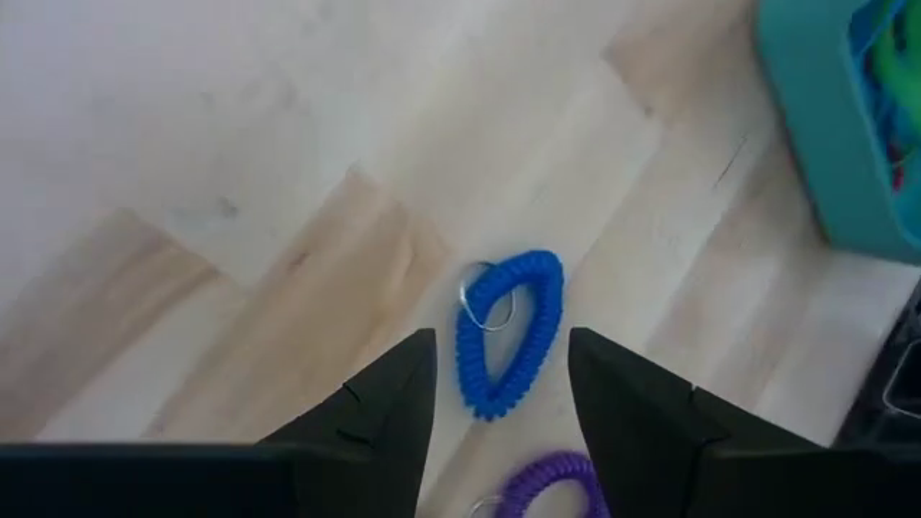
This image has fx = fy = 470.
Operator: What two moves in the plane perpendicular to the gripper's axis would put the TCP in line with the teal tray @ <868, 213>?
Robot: 15.7 centimetres right and 0.9 centimetres up
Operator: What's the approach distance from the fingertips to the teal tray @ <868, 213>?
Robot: around 9.1 centimetres
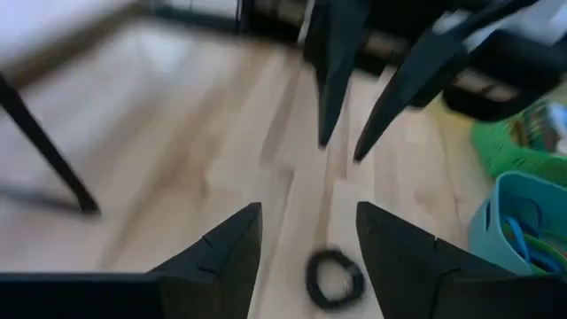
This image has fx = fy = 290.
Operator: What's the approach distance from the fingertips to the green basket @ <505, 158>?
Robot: around 19.5 centimetres
